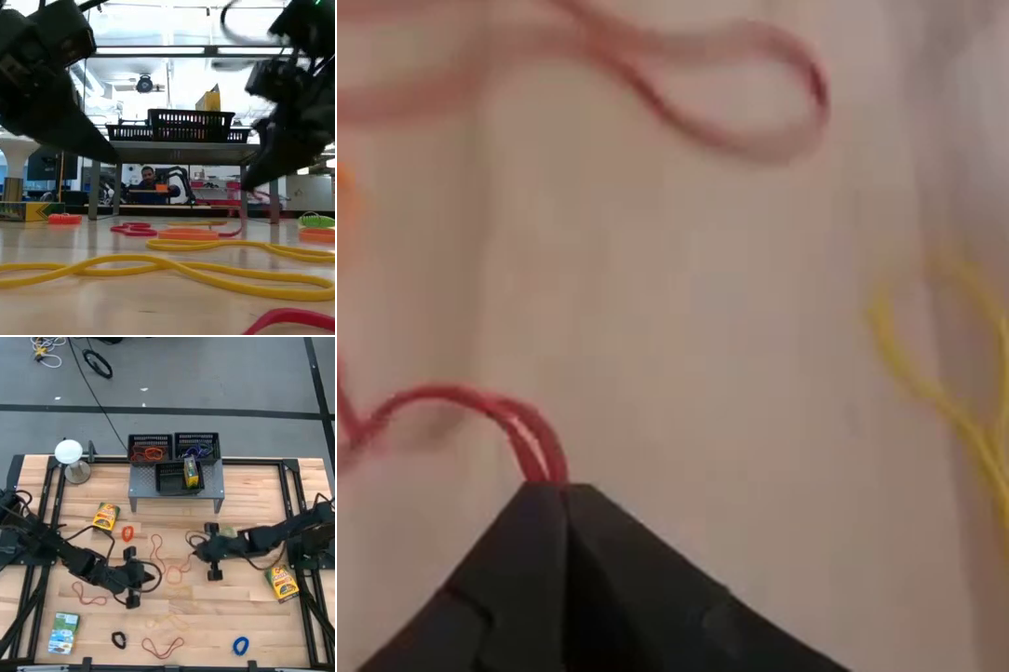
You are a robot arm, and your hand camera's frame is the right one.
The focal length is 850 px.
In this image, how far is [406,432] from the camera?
15.4 cm

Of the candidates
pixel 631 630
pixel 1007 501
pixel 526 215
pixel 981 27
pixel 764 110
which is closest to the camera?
pixel 631 630

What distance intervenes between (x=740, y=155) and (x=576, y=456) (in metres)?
0.09

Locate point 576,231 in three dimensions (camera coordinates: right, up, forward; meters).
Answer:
(-0.022, 0.023, 0.189)

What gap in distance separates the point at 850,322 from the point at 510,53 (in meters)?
0.10

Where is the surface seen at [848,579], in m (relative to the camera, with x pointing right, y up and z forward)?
(0.034, -0.050, 0.181)

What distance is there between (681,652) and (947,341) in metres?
0.17

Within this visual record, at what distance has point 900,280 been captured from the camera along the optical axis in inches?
8.71

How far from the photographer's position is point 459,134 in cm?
18.6

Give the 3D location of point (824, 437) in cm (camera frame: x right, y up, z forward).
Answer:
(3.1, -2.2, 19.3)

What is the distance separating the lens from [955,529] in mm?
197

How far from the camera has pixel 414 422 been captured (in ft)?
0.51

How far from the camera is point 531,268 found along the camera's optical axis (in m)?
0.18

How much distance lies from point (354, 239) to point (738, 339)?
86 millimetres

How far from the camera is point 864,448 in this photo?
0.20 m

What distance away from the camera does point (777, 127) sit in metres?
0.23

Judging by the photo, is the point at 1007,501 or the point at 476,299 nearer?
the point at 476,299

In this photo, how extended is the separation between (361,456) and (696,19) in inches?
5.80

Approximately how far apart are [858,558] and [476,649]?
0.443 feet

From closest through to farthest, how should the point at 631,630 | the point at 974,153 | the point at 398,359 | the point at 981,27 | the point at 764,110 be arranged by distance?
1. the point at 631,630
2. the point at 398,359
3. the point at 764,110
4. the point at 974,153
5. the point at 981,27

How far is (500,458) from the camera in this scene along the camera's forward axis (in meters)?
0.16

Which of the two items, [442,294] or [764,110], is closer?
[442,294]

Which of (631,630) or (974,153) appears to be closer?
(631,630)
